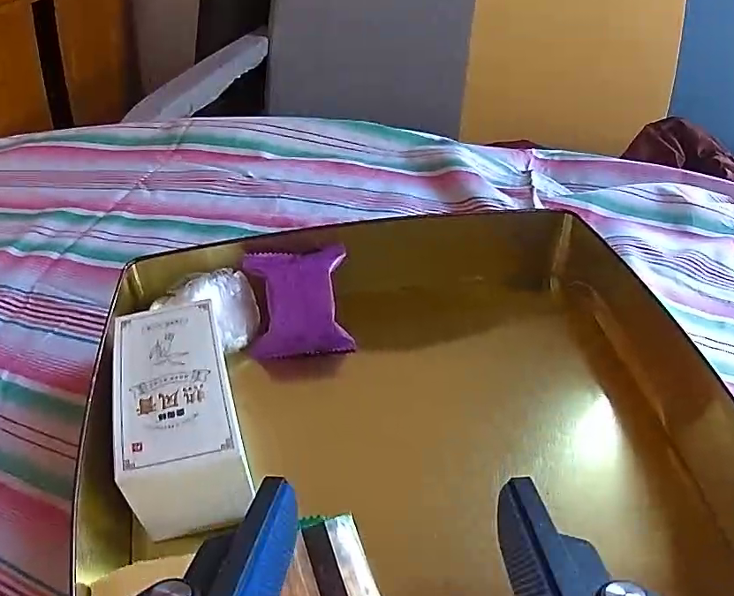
- How much distance separates the camera from the spot at pixel (76, 210)? Answer in a sentence.
- The camera is 17.0 inches from the spot at pixel (76, 210).
- Is the spot at pixel (205, 512) at a shallower depth than the gold tray at (674, 348)? Yes or no?
- yes
- Do you think the spot at pixel (217, 595) or the spot at pixel (430, 73) is closer to the camera? Tell me briefly.
- The spot at pixel (217, 595).
- Which has the larger depth value, the spot at pixel (531, 93) or the spot at pixel (124, 516)? Answer in a sentence.
- It would be the spot at pixel (531, 93).
- what's the real distance the gold tray at (674, 348) to the spot at pixel (430, 73)
Tell me briefly.
- About 31.4 inches apart.
- Using depth, how far is the spot at pixel (584, 327) from the spot at pixel (124, 516)? Answer in a sentence.
- I'd say 10.8 inches.
- Camera distance of the spot at pixel (584, 327)? Tell me briefly.
- About 12.4 inches from the camera.
